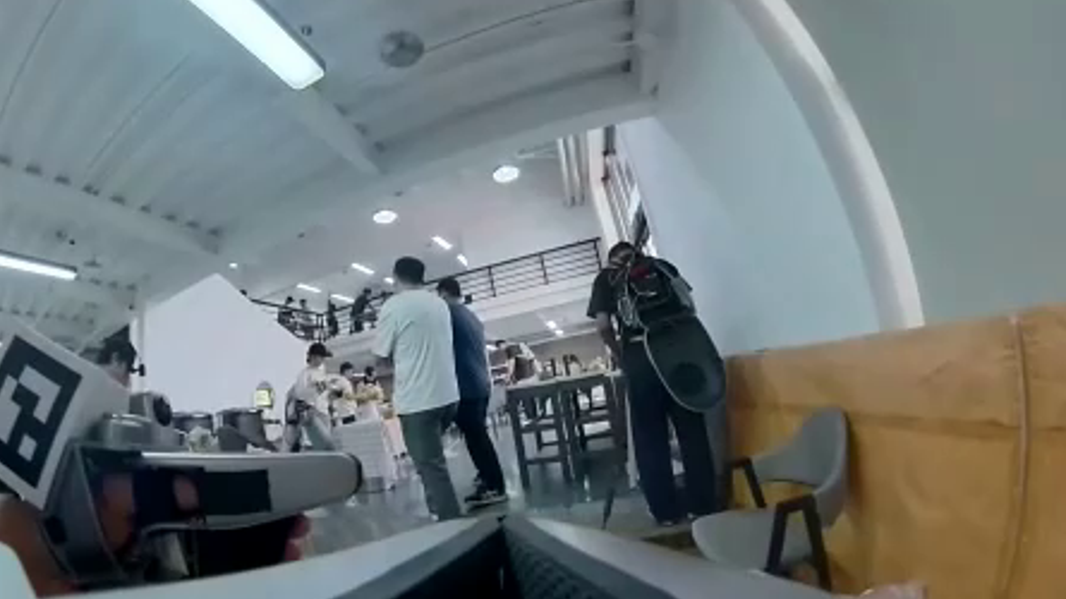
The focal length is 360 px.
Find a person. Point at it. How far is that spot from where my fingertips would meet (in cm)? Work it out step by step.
Where the fingertips would meet: pixel (474, 509), depth ≈ 10.7 cm
Person: pixel (420, 365), depth ≈ 187.5 cm
Ahead = object depth - fingertip depth = 187.5 - 10.7 = 176.8 cm
Right of the fingertips ≈ -39.7 cm
Down from the fingertips ≈ 8.4 cm
Straight-line distance = √(ahead² + right² + down²) = √(176.8² + (-39.7)² + 8.4²) = 181.4 cm
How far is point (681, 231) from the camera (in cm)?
226.0
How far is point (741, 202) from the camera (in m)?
1.372
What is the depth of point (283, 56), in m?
1.156
